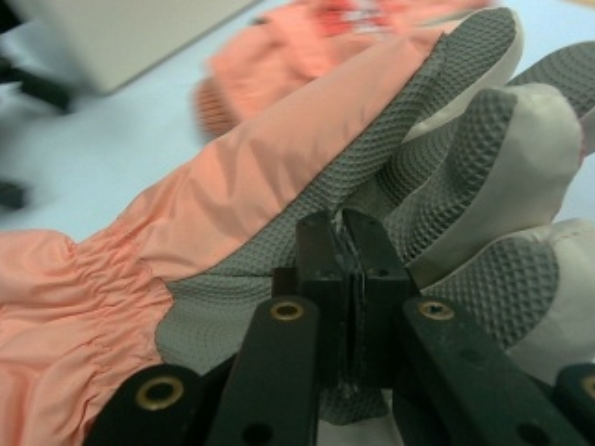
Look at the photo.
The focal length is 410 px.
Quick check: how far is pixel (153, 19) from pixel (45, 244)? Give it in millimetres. 212 millimetres
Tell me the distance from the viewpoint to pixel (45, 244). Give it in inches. 7 inches
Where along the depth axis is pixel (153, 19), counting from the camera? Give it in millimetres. 313 millimetres
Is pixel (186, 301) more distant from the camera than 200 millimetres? no
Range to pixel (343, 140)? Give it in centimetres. 12 centimetres
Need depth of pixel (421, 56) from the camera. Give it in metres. 0.12 metres
